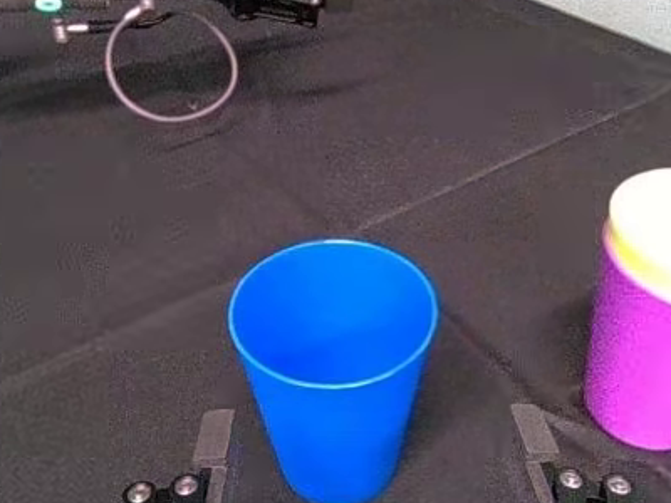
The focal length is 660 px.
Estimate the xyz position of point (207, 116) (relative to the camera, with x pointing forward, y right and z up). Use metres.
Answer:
(0.464, -0.091, 0.096)

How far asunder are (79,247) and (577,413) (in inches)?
10.30

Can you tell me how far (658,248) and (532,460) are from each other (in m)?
0.085

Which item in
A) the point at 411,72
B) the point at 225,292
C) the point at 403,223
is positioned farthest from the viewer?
the point at 411,72

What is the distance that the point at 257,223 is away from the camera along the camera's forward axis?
370mm

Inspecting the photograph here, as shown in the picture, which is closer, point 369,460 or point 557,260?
point 369,460

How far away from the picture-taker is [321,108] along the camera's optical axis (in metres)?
0.469

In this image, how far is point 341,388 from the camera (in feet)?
0.586

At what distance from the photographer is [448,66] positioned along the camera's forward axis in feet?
1.698

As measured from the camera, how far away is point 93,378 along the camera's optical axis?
0.289m

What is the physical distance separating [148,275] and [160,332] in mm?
42

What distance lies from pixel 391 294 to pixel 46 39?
49.2 cm

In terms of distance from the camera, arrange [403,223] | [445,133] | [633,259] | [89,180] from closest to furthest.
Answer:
1. [633,259]
2. [403,223]
3. [89,180]
4. [445,133]

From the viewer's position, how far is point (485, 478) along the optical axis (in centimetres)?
24.9

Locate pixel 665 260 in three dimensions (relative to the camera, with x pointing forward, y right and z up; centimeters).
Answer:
(20.1, 10.0, -0.3)

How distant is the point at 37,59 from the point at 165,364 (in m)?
0.374

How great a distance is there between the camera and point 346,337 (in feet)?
0.818

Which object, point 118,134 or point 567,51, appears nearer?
point 118,134

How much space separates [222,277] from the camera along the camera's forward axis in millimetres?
337

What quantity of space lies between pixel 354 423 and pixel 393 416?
15 mm

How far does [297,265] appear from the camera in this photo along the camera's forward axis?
227mm

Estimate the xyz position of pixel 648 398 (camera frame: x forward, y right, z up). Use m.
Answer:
(0.233, 0.110, -0.051)

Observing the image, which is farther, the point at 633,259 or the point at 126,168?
the point at 126,168
